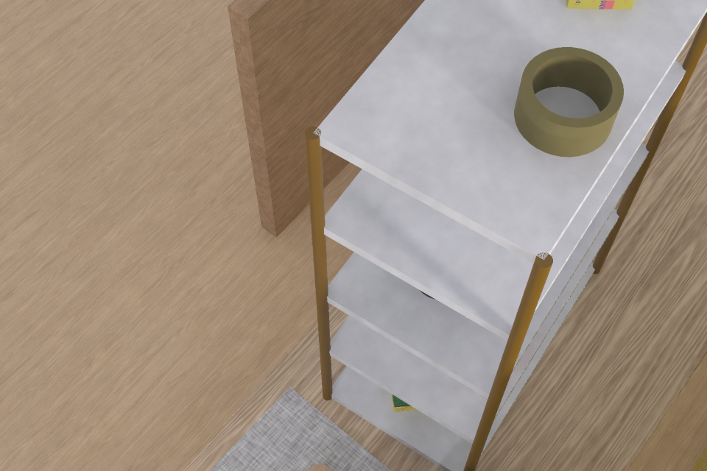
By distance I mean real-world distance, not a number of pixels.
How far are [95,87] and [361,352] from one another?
6.272ft

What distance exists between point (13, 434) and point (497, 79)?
6.271ft

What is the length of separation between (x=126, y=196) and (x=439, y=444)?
158.6 centimetres

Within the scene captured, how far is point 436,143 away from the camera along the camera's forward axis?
0.964 m

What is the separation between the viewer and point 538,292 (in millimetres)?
940

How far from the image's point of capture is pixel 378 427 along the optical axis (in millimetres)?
1567

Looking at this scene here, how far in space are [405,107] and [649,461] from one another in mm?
1766

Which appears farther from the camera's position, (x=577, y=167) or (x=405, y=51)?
(x=405, y=51)

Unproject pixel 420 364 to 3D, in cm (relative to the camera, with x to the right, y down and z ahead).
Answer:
(9.6, 18.6, 141.7)

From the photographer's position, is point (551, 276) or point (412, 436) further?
point (412, 436)

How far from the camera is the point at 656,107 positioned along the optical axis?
3.960 ft

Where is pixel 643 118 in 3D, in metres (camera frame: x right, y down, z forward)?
(0.352, -0.142, 1.199)

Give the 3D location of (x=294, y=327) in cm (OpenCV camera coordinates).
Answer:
(-15.9, 24.6, 264.0)

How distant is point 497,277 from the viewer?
1.089 metres

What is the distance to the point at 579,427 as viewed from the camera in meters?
1.570

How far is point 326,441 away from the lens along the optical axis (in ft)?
5.105

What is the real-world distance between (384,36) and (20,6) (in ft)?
4.385

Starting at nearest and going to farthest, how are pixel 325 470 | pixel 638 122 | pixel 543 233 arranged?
pixel 543 233, pixel 638 122, pixel 325 470

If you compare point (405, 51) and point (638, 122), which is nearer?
point (405, 51)

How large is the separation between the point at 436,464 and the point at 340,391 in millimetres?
189

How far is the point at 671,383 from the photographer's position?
5.273 ft

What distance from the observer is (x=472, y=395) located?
1.394m

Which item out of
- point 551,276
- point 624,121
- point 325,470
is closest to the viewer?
point 624,121
